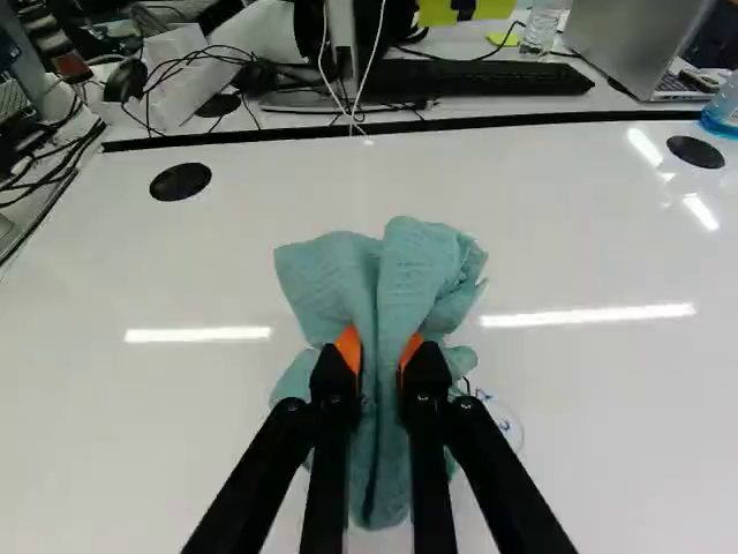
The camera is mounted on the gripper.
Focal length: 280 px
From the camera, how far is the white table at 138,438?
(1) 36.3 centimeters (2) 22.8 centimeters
(2)
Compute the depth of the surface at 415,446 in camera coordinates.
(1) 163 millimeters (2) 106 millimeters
(2)
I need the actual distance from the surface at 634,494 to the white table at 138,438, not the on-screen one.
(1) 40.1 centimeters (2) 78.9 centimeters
(1)
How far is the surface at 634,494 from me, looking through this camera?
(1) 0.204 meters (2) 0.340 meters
(1)
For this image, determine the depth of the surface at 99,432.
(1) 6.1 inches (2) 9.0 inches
(2)
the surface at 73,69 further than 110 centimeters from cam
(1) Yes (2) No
(2)
